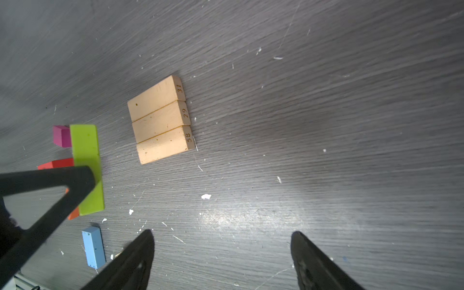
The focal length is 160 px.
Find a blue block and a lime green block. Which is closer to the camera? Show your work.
Blue block: at (90, 234), depth ≈ 26.8 cm
Lime green block: at (84, 139), depth ≈ 11.1 cm
Comparison: 11.1 < 26.8
Closer: lime green block
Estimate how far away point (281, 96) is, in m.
0.138
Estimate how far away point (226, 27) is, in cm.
15.1
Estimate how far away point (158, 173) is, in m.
0.208
